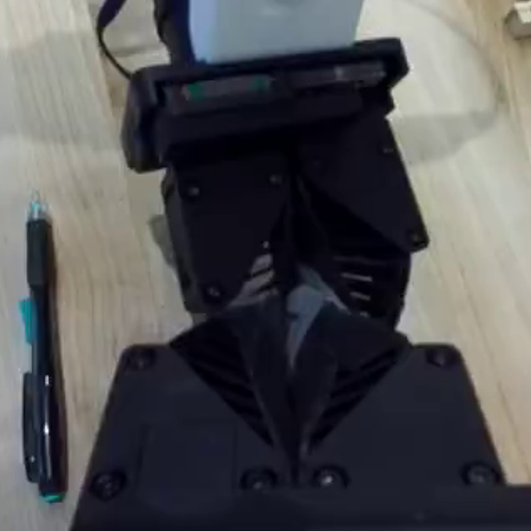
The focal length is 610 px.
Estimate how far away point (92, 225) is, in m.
0.31
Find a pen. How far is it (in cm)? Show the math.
Position in the image: (42, 419)
Edges: (34, 195), (46, 499)
Apparent span = √((46 - 34)² + (499 - 195)²) = 304 px
True span ≈ 14.6 cm
Distance from the camera = focal length · true span / apparent span = 610 · 14.6 / 304 = 29.3 cm
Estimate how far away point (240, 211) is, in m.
0.21
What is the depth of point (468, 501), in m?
0.10
